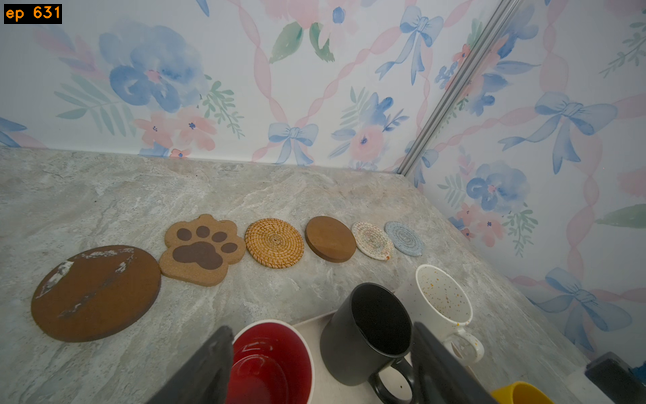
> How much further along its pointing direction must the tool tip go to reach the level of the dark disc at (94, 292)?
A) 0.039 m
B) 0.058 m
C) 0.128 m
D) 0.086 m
C) 0.128 m
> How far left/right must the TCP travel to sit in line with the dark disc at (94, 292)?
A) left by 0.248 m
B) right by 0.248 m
A) left by 0.248 m
